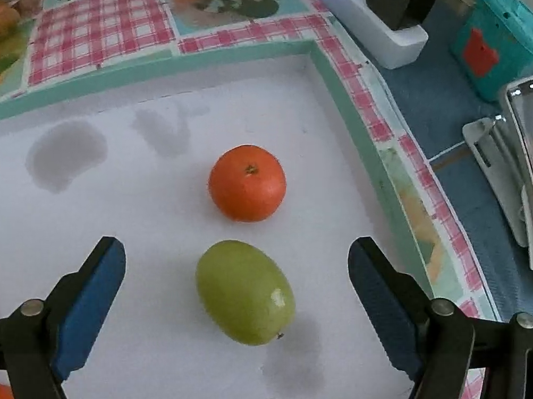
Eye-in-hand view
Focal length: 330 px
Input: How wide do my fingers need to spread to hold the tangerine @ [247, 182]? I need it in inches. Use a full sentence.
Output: The tangerine @ [247, 182] is roughly 1.5 inches across.
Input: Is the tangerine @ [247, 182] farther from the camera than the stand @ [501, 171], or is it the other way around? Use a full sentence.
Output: Of the tangerine @ [247, 182] and the stand @ [501, 171], the one sitting further away is the stand.
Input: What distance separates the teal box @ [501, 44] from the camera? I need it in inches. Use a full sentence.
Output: The camera sees the teal box @ [501, 44] at a depth of 7.6 inches.
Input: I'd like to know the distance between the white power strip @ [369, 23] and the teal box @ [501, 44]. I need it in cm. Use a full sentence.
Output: The vector from the white power strip @ [369, 23] to the teal box @ [501, 44] has a length of 12.1 centimetres.
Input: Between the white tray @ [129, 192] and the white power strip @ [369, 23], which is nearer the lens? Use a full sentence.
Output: Looking at the white power strip @ [369, 23] and the white tray @ [129, 192], the camera sits closer to the white tray.
